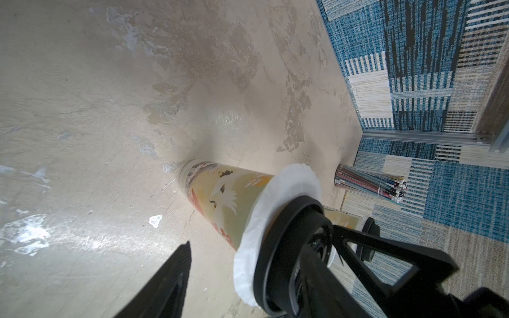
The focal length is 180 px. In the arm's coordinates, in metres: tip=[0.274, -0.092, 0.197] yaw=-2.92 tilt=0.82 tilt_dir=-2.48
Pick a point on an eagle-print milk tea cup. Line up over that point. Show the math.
Eagle-print milk tea cup: pixel (225, 198)
Going straight down, the gripper lands at: (146, 181)
Error right in the picture ≈ 0.032 m
Error up in the picture ≈ 0.004 m
Picture right, in the arm's axes = (cos(yaw), sin(yaw)) = (cos(-2.92), sin(-2.92)) = (-0.976, -0.220)
Picture up, in the arm's axes = (-sin(yaw), cos(yaw)) = (0.220, -0.976)
Move = error right × picture right + error up × picture up = 0.032 × (-0.976, -0.220) + 0.004 × (0.220, -0.976) = (-0.030, -0.011) m
Target = tip + move = (0.274, -0.092) + (-0.030, -0.011) = (0.244, -0.103) m
Distance to move = √((-0.030)² + (-0.011)²) = 0.032 m
Lined up to begin with (within 0.02 m)? 0.032 ≥ 0.02, so no
